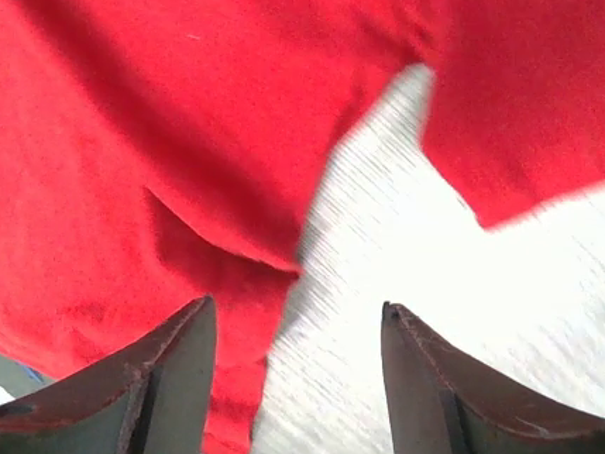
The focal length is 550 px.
- please estimate depth for pixel (279,419)
Reply in plain English.
- It's roughly 32.9 cm from the lens.
- Is pixel (98,285) further back in the scene than pixel (398,371)? (yes/no)
- Yes.
- Need depth of pixel (227,440) from the camera. Reply in plain English.
- Maybe 34.5 cm.
- Depth to pixel (213,143), please. Reply in plain English.
- Approximately 24.8 cm.
- What's the camera depth reading for pixel (251,27)? Reply in plain English.
- It's 21.8 cm away.
- What depth would a depth sensor at the camera report for pixel (573,90)? Reply in plain English.
- Around 18.7 cm.
